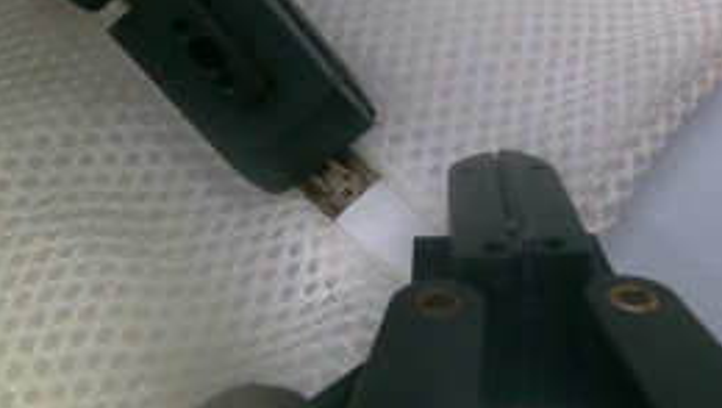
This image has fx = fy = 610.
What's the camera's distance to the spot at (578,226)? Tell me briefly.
Approximately 7.7cm.
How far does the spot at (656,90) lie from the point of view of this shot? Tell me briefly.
The depth is 10.7cm.
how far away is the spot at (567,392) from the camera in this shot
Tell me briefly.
About 7.6cm.
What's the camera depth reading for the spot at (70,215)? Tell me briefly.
11.1cm from the camera.
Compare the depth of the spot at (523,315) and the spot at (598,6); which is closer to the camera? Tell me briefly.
The spot at (523,315) is closer.
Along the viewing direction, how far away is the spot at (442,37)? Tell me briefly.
12.8cm or so.
